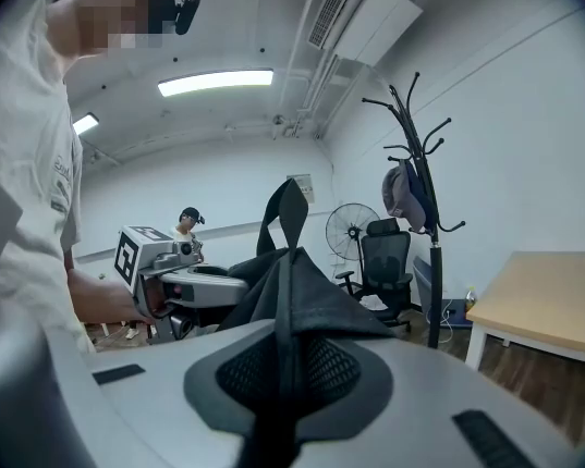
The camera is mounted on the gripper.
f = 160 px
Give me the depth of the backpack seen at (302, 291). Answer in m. 0.10
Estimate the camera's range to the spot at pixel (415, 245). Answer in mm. 1535
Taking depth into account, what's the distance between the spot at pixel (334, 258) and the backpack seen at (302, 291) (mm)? 2989
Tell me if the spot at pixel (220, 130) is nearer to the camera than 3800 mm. yes
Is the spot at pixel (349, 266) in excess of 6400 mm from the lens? no
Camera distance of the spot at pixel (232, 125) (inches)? 92
